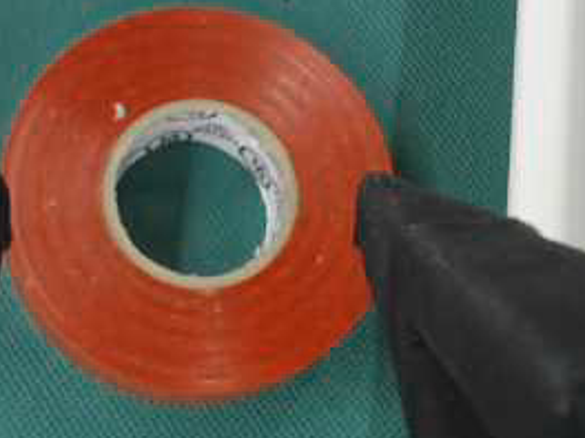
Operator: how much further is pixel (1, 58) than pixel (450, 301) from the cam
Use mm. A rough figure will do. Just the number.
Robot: 165
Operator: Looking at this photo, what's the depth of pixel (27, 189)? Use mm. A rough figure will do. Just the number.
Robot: 261
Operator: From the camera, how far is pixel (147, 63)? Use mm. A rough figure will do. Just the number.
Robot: 271
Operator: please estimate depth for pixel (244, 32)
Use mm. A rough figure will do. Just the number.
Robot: 277
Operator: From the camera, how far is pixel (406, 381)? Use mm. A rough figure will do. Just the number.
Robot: 139
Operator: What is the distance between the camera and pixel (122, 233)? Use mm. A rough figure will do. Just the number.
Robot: 263
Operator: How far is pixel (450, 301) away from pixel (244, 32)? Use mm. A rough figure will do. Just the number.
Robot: 163
